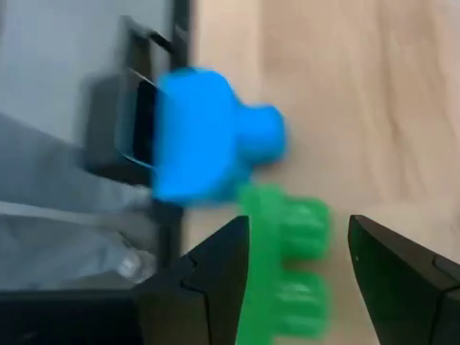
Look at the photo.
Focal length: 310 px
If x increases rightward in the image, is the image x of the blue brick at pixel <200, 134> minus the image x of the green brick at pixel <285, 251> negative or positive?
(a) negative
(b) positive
(a) negative
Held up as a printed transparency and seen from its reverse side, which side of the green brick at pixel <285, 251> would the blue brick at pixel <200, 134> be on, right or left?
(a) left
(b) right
(b) right
